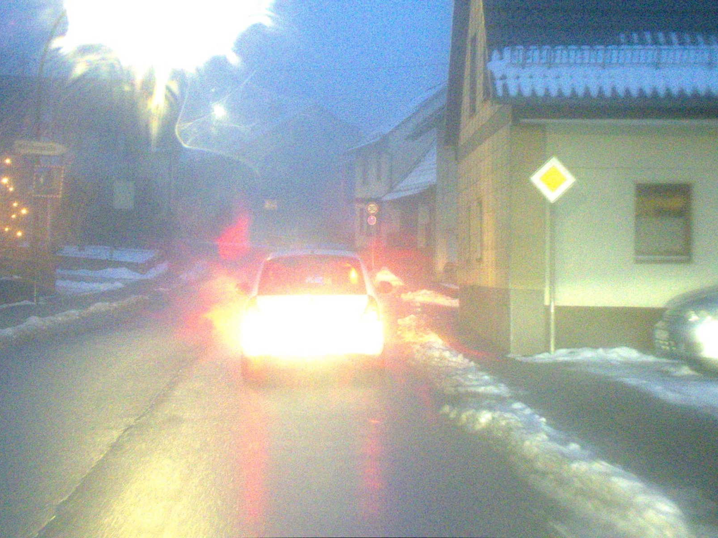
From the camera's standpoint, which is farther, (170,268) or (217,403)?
(170,268)

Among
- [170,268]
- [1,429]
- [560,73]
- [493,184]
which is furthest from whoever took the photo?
[170,268]

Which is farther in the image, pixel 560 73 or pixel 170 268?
pixel 170 268

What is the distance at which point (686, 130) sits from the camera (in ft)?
62.4

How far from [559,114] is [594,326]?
8.69ft

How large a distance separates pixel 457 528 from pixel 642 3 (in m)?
13.1

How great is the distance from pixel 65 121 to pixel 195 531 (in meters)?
27.5

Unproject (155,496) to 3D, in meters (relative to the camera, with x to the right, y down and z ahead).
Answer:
(-1.21, 1.34, 9.09)

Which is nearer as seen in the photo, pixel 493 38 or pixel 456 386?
pixel 456 386

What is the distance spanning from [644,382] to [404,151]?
59430mm

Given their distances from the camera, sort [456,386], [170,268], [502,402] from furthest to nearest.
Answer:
[170,268] > [456,386] > [502,402]

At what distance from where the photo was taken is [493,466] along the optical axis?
10368 millimetres

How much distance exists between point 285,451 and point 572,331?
4504 mm

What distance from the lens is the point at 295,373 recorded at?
15942 mm

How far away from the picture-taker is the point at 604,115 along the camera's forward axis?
18539 millimetres

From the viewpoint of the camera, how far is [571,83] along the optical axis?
18418 millimetres

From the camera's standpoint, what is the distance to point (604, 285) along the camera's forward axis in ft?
62.2

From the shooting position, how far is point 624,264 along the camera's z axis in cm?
1899

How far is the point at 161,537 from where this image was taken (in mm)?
7964

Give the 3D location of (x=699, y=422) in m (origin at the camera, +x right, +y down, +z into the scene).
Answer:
(2.68, 1.20, 12.07)

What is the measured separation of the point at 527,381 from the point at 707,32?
6.02 metres

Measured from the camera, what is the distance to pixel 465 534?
26.2ft

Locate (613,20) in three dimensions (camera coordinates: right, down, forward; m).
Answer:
(3.01, -2.91, 18.14)
